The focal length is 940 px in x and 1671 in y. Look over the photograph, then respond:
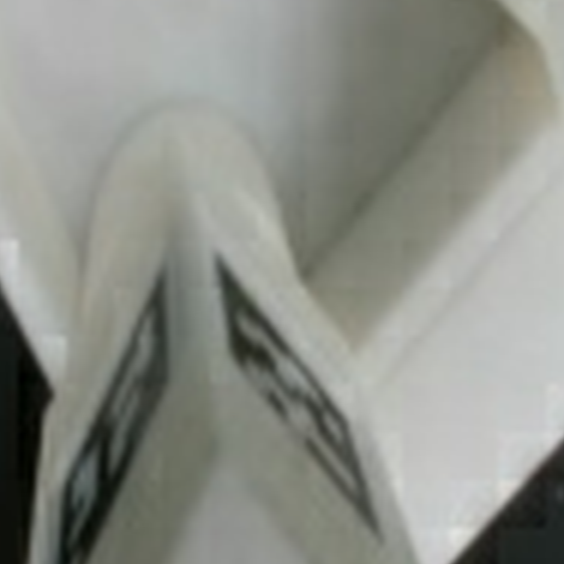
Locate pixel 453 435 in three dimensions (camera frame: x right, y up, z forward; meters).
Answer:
(0.025, -0.013, 0.141)

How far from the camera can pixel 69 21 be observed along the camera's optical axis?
0.15 meters

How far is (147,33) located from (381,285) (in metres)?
0.04

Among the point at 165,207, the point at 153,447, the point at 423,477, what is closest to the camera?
the point at 153,447

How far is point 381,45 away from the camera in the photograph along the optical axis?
0.16 metres

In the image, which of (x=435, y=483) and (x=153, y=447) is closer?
(x=153, y=447)

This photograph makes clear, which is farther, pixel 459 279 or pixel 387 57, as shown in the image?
pixel 387 57

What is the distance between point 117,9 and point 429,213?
0.171ft

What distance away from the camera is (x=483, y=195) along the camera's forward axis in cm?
13.8

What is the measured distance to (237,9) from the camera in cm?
15.3

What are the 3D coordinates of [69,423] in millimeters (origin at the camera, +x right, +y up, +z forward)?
(-27, -10, 120)

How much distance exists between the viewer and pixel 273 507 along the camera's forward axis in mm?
73

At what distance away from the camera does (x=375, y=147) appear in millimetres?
161

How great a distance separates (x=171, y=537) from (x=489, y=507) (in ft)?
0.27

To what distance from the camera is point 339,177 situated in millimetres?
161

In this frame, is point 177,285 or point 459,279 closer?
point 177,285

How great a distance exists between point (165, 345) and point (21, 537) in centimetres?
8.0

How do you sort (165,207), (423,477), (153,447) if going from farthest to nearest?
(423,477) → (165,207) → (153,447)

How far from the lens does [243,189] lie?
139mm

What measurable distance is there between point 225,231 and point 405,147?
52mm

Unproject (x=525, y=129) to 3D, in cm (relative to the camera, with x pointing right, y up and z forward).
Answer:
(3.5, 1.2, 14.0)

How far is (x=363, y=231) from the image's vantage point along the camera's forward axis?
15.8 cm

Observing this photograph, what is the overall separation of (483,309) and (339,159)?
1.26 inches
